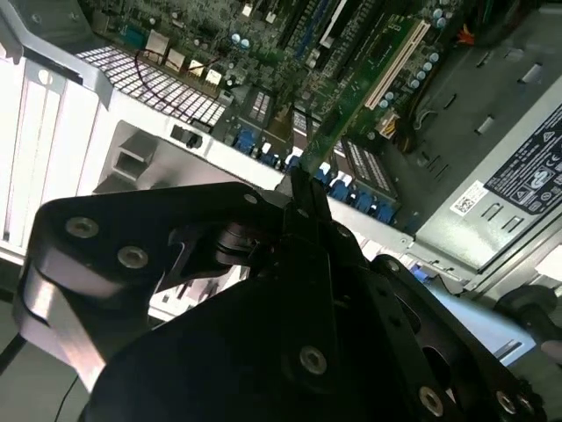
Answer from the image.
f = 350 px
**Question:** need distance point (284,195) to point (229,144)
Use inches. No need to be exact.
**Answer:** 4 inches

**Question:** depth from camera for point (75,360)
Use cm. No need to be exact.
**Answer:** 7 centimetres

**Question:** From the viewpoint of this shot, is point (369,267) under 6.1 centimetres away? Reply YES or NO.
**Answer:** NO

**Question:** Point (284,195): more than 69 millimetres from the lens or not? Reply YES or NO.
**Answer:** YES

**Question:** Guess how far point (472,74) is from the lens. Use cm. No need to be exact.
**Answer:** 28 centimetres

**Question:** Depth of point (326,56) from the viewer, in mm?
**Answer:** 327 millimetres

